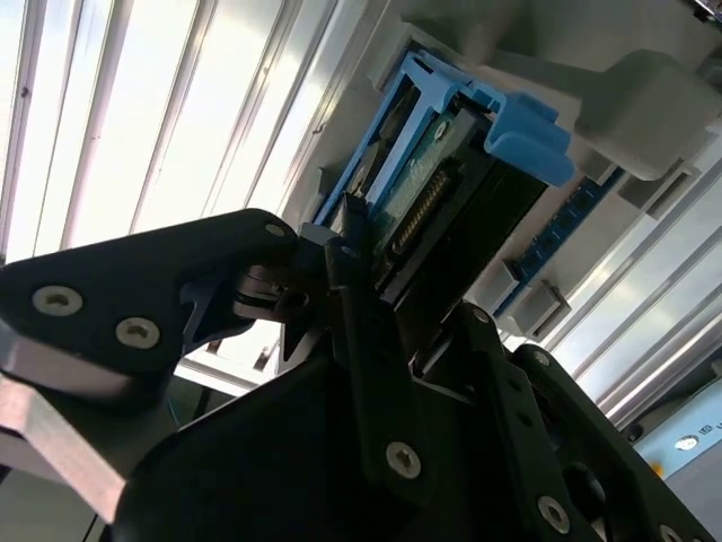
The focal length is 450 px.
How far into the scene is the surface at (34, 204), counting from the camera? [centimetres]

29.5 cm

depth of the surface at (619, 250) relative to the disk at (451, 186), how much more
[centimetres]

21.5 cm

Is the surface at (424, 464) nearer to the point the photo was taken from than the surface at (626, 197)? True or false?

True

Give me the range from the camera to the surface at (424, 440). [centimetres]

7.0 cm

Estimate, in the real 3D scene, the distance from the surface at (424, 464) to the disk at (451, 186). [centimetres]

5.9 cm

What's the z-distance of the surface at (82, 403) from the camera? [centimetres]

6.4 cm

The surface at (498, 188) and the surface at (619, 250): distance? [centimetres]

26.8 cm

